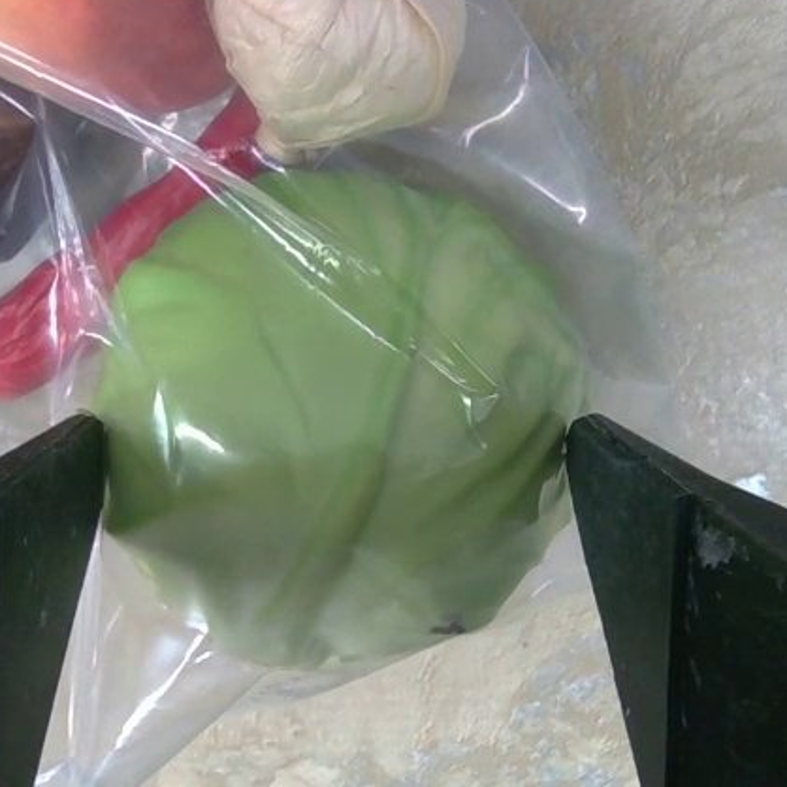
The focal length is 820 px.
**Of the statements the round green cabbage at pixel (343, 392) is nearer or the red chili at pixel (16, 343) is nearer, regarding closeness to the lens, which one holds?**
The round green cabbage is nearer.

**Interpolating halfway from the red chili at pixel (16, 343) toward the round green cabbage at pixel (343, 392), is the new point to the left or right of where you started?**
Right.

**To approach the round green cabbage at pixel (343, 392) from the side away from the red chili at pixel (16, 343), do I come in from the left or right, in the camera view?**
Right.

